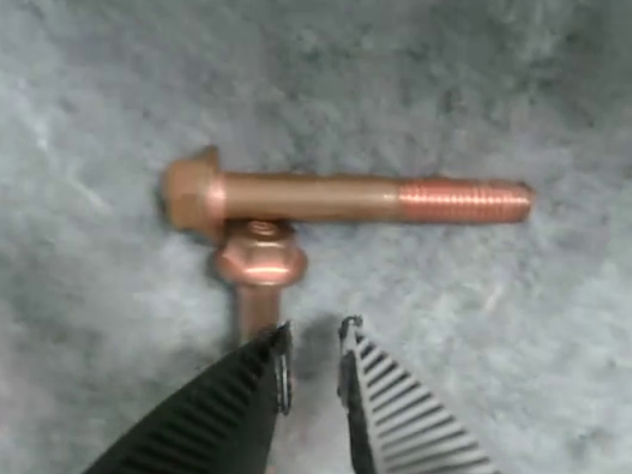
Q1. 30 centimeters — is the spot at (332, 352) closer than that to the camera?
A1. yes

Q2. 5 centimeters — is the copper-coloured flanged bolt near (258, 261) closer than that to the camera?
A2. no

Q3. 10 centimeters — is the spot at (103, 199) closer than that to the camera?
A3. no

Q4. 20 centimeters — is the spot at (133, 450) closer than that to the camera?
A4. yes

